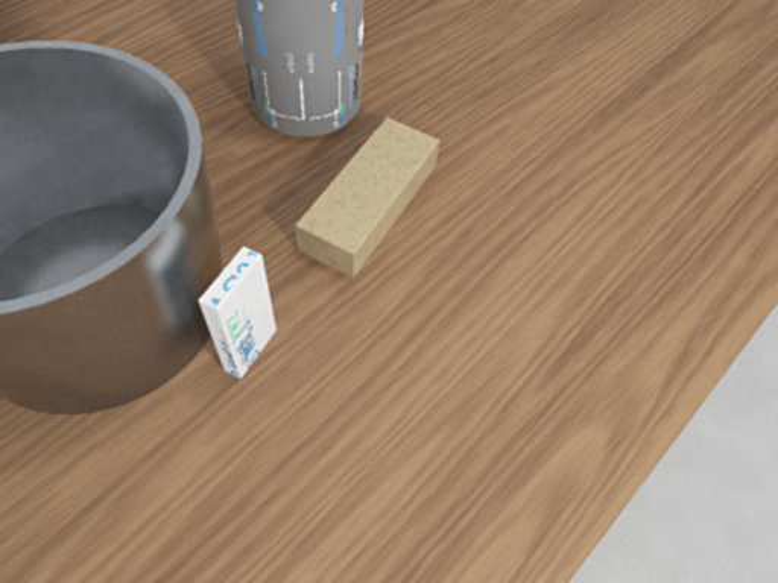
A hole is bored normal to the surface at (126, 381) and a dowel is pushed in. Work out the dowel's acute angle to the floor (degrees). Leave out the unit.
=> 5
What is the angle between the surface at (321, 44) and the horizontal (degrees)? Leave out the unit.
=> 90
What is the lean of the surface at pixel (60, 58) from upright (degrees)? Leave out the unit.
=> 2
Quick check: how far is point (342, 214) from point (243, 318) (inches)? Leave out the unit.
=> 3
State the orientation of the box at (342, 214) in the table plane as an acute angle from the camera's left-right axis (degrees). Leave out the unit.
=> 60
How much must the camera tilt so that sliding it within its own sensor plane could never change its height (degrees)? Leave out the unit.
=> 33
